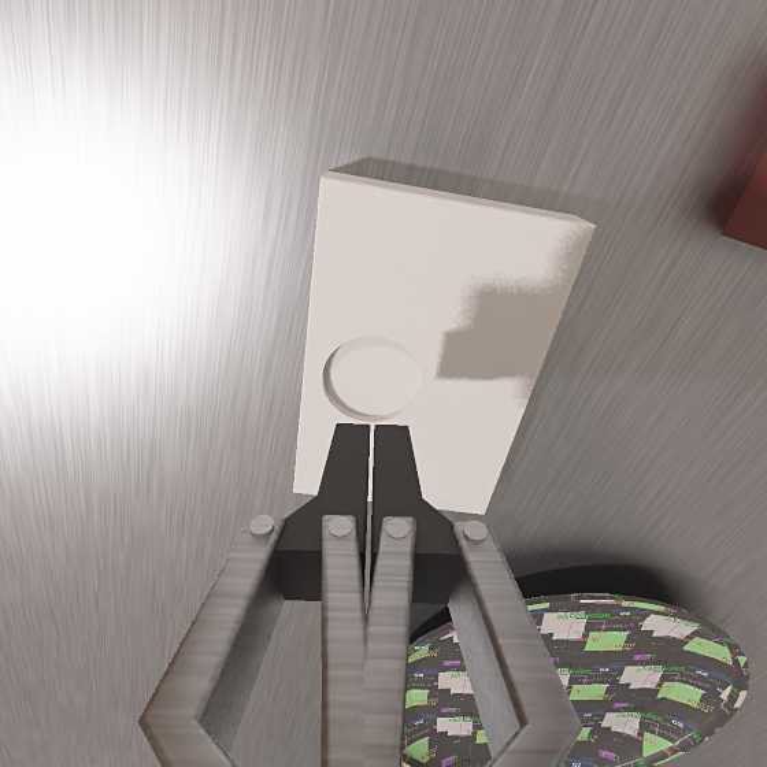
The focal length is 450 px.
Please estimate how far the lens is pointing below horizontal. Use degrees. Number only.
60
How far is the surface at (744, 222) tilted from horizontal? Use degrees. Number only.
90
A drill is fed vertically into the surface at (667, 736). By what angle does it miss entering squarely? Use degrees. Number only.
32
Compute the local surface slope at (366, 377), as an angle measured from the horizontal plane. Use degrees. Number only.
0
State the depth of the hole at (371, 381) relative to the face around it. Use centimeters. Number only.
0.3
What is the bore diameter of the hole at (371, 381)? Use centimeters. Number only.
3.5
